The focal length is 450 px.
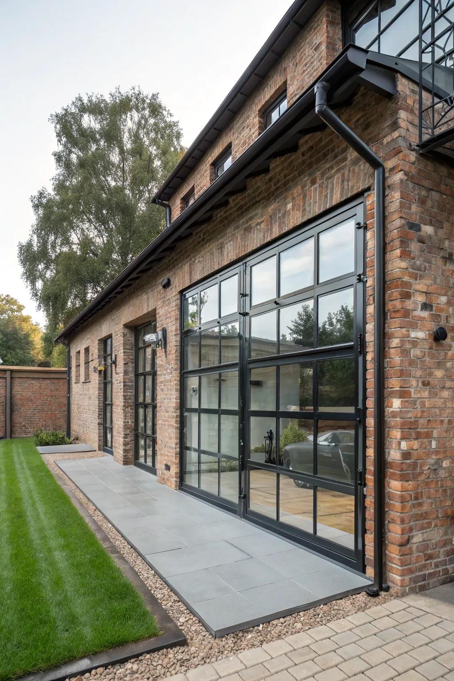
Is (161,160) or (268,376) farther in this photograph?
(161,160)

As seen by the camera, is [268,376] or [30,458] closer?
[268,376]

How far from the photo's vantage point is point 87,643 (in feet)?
8.52

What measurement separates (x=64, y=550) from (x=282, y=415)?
2.47m

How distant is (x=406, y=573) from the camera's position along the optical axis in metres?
3.14

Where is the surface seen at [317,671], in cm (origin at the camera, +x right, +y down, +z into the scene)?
(48, 176, 239)

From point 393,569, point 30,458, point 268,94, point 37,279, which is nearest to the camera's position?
point 393,569

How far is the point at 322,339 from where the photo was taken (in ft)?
13.2

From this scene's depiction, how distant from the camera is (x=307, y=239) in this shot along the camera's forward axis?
4.28 metres

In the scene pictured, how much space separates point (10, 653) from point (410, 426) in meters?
2.84

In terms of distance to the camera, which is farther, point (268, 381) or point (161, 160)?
point (161, 160)

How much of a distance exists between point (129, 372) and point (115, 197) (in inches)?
439

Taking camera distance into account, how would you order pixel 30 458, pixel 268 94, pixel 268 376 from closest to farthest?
pixel 268 376, pixel 268 94, pixel 30 458

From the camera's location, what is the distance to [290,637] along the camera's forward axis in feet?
8.92

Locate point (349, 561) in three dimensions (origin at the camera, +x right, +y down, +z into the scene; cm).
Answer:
(98, 177, 362)

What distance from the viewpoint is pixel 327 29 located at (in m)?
5.06

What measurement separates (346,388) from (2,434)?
50.2 ft

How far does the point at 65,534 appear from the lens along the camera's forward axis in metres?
4.80

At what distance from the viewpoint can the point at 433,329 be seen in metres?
3.38

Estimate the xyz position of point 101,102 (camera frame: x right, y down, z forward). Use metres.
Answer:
(-5.55, -10.54, 19.95)

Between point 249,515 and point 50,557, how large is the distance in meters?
2.10

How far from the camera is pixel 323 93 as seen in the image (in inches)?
129

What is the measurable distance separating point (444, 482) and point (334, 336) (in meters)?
1.40
